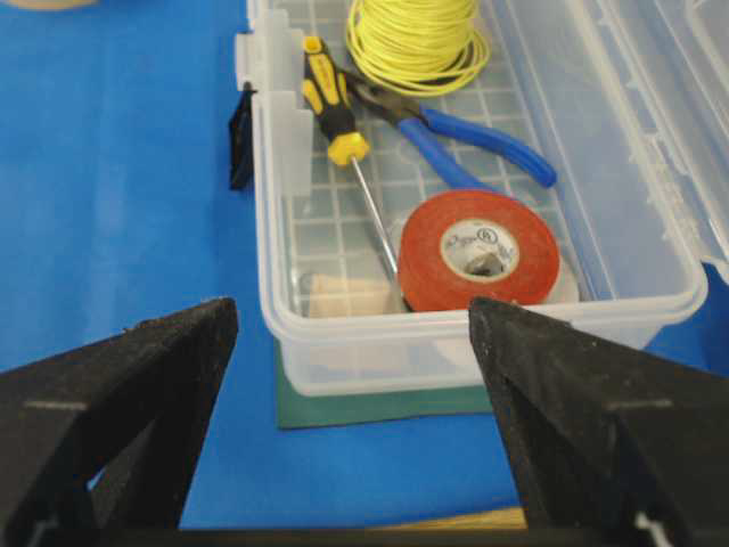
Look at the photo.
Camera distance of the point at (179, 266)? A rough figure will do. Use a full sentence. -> The point at (179, 266) sits 15 inches from the camera.
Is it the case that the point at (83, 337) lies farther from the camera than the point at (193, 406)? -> Yes.
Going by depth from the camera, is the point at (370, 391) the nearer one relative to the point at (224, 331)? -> No.
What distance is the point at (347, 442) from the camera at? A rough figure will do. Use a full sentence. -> The camera sees the point at (347, 442) at a depth of 13 inches.
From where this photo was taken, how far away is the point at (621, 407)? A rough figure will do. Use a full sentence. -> The estimated depth of the point at (621, 407) from the camera is 4 inches.
